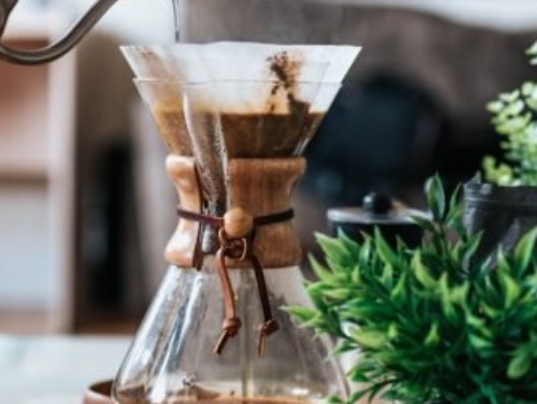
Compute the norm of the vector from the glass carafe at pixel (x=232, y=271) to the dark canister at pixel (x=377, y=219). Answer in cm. 11.1 centimeters
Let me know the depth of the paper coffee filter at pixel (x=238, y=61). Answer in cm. 116.0 centimeters
